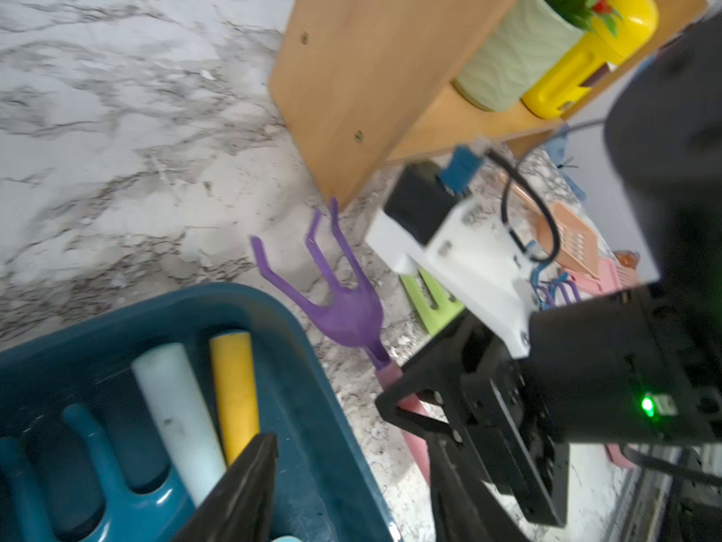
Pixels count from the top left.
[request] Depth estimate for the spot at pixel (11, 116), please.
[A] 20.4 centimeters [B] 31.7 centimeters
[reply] A
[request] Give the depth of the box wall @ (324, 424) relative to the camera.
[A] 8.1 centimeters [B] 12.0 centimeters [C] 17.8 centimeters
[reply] C
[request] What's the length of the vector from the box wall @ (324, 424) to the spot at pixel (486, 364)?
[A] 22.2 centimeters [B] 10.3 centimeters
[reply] B
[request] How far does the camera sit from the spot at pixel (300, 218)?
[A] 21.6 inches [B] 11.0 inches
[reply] B
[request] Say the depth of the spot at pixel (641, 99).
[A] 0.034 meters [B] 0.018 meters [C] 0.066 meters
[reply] C
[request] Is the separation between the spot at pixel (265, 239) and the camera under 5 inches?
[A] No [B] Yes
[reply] A
